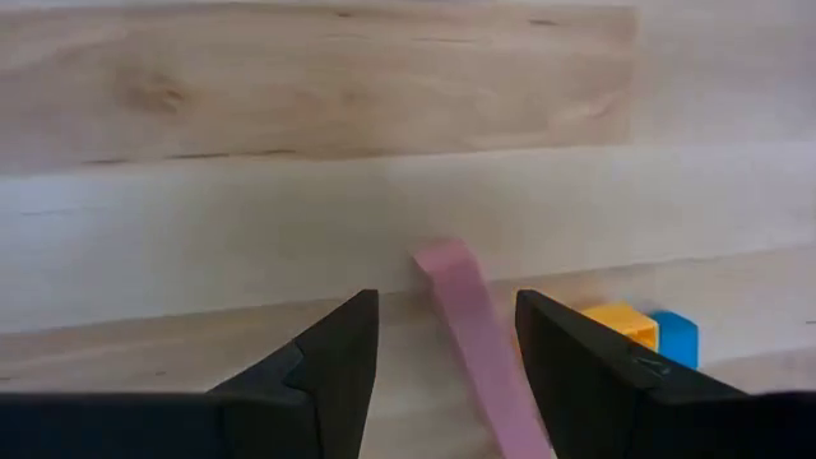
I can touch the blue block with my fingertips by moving 8.5 cm right, 2.9 cm down and 3.0 cm forward.
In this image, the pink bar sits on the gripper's right.
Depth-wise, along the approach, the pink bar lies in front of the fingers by 2.2 cm.
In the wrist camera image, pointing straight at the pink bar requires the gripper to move down.
